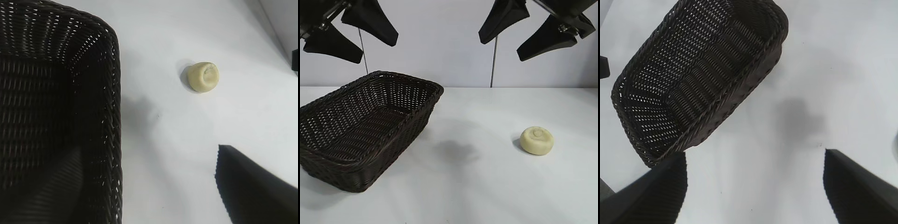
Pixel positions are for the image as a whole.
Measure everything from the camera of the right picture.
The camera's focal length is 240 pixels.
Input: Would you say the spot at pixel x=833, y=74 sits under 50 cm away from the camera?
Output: yes
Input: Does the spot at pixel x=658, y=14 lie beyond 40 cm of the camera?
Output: yes
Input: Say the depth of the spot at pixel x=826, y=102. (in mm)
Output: 339 mm
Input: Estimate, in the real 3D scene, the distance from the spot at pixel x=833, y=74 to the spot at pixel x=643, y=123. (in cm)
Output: 29.8 cm
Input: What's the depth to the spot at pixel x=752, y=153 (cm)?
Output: 36.3 cm
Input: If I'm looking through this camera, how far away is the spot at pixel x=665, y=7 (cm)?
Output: 53.5 cm
